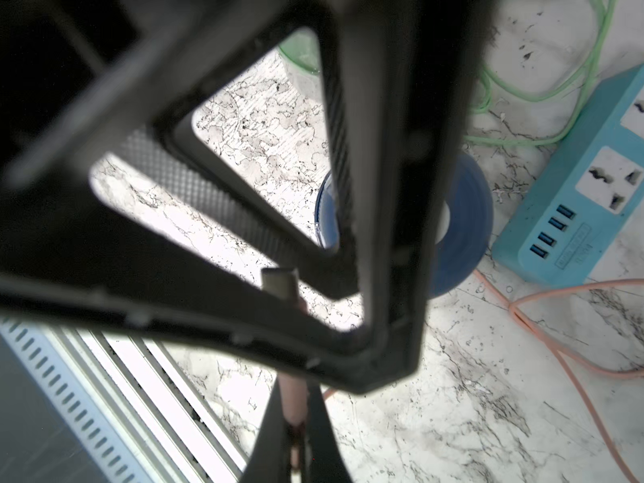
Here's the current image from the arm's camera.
1. Distance from the surface at x=614, y=417 to the surface at x=589, y=98 in cm? Tell me briefly.
Around 24 cm.
2. Could you estimate how far the surface at x=281, y=103 is from the camera in cm? Answer in a sentence.
I'd estimate 24 cm.
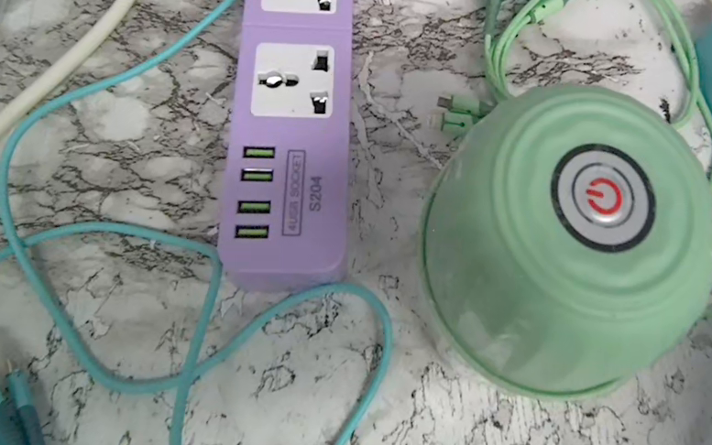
3. Distance from the surface at x=217, y=340 to the surface at x=281, y=80 in cm? Tell me briefly.
Around 10 cm.
4. Could you estimate how far the surface at x=80, y=358 is from the camera in cm? Answer in a sentence.
I'd estimate 25 cm.
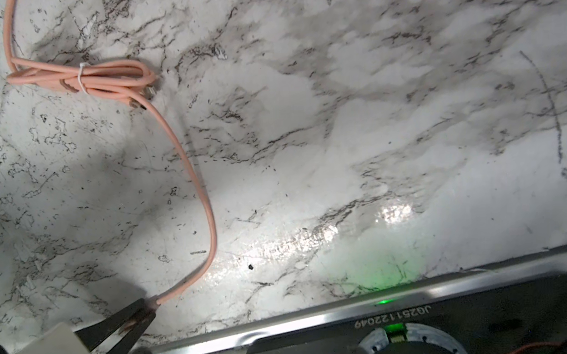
5. Distance from the surface at x=346, y=95 to the surface at x=194, y=7 in cm? Tell me briefly.
Around 10 cm.
6. Could you estimate how far the surface at x=327, y=2 is from the camera in cm? Answer in a sentence.
I'd estimate 17 cm.
